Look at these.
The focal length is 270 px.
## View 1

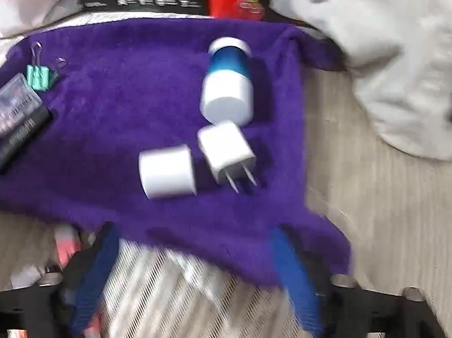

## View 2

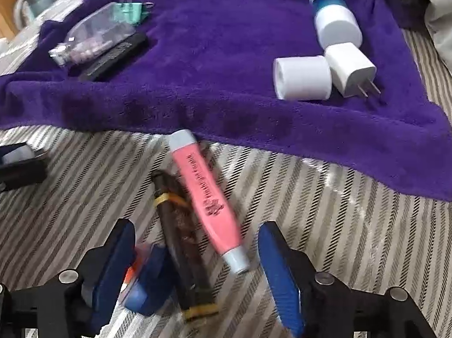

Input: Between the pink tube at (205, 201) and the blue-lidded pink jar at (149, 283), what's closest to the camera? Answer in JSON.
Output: {"value": "blue-lidded pink jar"}
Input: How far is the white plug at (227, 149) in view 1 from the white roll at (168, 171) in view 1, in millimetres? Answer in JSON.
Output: {"value_mm": 39}
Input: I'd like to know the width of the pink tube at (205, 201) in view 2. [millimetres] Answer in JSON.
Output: {"value_mm": 16}
